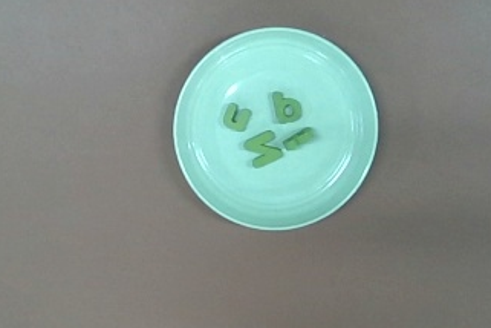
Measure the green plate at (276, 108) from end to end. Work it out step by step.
Real size ≈ 20.0 cm
Edge pixels: (173, 128), (377, 128)
Apparent size = 377 - 173 = 204 px
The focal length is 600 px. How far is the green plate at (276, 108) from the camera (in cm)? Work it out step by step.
Depth = focal length · real size / apparent size = 600 · 20.0 / 204 = 58.8 cm
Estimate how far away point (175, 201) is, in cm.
62.9
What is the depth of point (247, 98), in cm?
59.9
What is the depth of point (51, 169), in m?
0.630
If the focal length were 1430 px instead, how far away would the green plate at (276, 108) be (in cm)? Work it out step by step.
Depth = focal length · real size / apparent size = 1430 · 20.0 / 204 = 140.2 cm
